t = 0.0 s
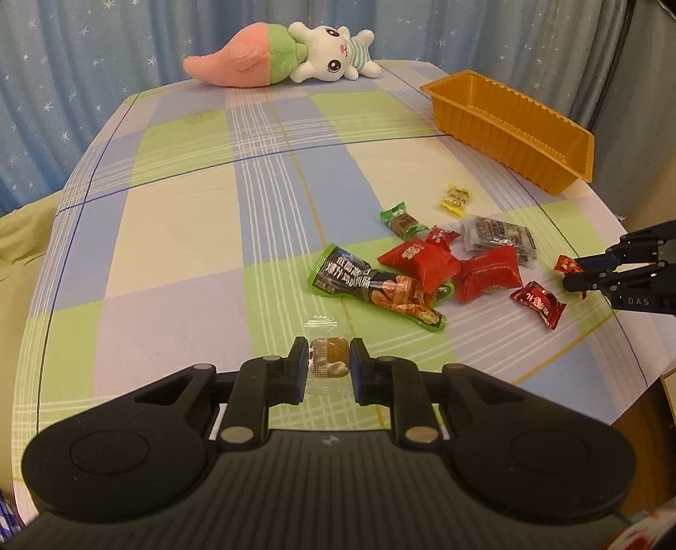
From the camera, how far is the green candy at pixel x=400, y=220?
30 cm.

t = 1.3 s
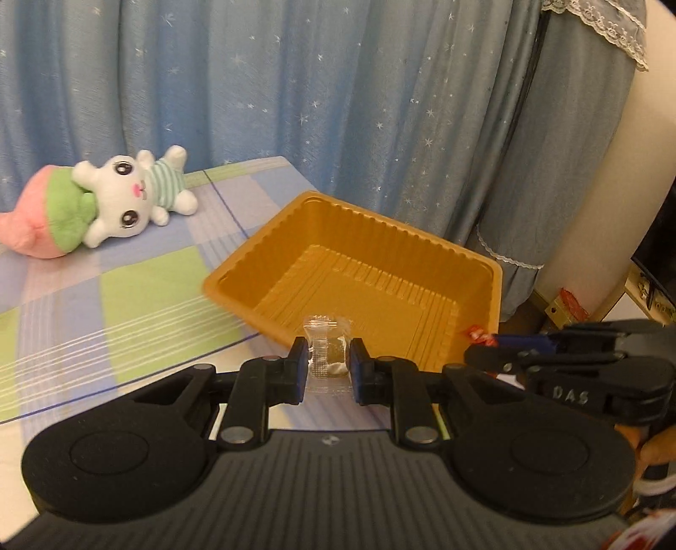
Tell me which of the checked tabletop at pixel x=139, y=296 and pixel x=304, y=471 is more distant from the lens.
The checked tabletop at pixel x=139, y=296.

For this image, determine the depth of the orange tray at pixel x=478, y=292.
35 cm.

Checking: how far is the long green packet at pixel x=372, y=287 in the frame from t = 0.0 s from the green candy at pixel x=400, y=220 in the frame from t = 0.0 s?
9 cm.

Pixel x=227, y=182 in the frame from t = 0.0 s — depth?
35 cm.

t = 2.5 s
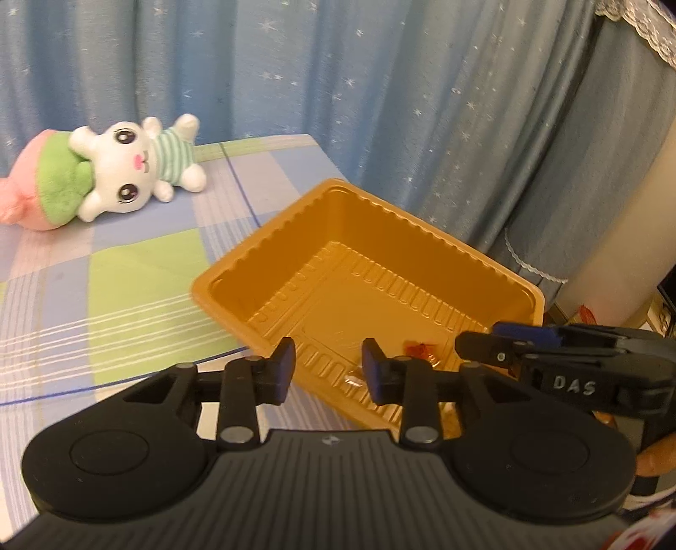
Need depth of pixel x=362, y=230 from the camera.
35 cm.

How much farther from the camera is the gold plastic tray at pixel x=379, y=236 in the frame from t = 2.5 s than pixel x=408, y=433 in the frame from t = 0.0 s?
28 cm.

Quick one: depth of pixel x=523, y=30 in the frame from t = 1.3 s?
70 cm.

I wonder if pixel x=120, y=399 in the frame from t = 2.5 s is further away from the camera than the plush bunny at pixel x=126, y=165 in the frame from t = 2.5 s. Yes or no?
No.

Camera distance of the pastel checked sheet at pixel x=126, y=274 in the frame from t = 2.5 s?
30 cm.

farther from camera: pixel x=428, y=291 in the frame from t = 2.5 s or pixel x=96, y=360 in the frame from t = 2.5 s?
Pixel x=428, y=291 in the frame from t = 2.5 s.

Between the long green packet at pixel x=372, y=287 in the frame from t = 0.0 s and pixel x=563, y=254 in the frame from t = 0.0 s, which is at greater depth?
Pixel x=563, y=254 in the frame from t = 0.0 s.

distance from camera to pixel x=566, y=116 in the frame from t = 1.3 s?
72 cm.

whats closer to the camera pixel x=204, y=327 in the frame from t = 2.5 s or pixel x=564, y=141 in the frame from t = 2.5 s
Pixel x=204, y=327 in the frame from t = 2.5 s.

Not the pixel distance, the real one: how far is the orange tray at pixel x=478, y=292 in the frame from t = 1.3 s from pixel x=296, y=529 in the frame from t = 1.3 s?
36 cm.

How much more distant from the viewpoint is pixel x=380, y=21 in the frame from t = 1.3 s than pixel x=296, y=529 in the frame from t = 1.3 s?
55 cm.

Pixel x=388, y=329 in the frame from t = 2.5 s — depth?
30 cm.

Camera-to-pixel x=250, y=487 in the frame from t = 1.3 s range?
4 cm.

